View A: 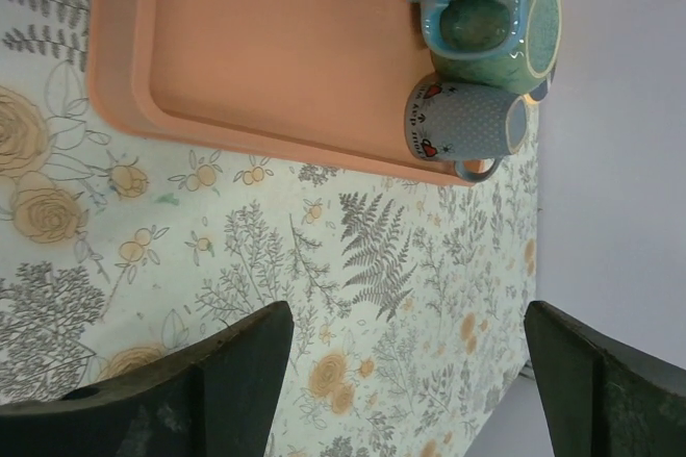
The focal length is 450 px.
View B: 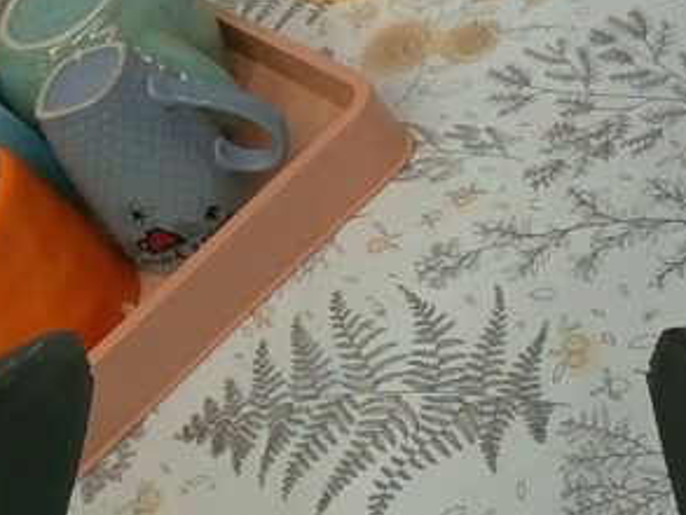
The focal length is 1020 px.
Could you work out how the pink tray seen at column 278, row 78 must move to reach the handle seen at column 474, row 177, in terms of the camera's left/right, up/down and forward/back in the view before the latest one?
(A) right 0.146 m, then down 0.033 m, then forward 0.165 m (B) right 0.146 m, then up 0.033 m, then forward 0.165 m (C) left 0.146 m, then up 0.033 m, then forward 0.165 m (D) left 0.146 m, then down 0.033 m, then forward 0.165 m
A
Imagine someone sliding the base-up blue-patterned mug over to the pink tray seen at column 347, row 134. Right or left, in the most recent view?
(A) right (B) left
A
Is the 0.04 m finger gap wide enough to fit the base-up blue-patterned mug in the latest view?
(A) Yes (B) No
B
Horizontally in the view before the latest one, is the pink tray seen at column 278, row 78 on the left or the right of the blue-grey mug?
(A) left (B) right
A
